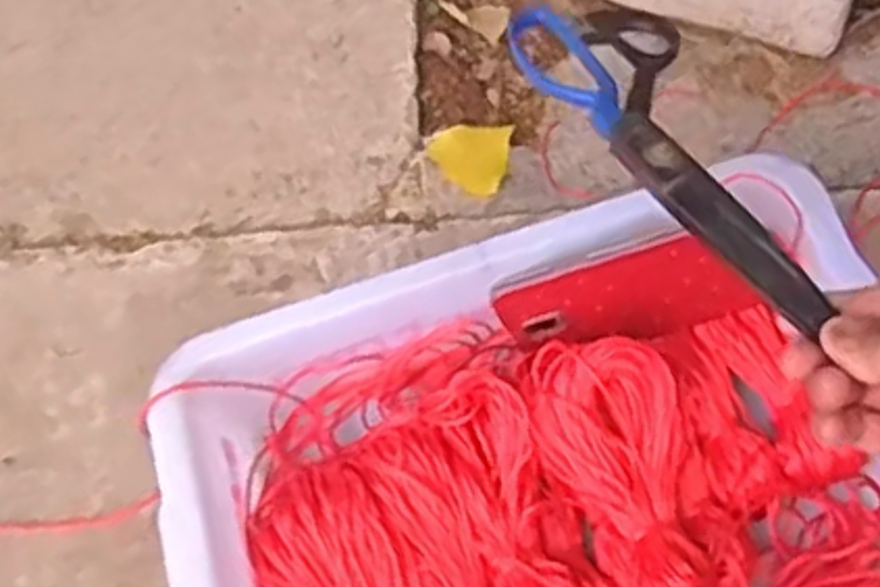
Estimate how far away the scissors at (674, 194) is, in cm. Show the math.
Edge pixels: (515, 13), (837, 314)
Real span across the line of sight ≈ 21.9 cm
Span in pixels = √((837 - 515)² + (314 - 13)²) = 441 px
Focal length ≈ 1190 px
Distance = focal length · real span / span in pixels = 1190 · 21.9 / 441 = 59.1 cm
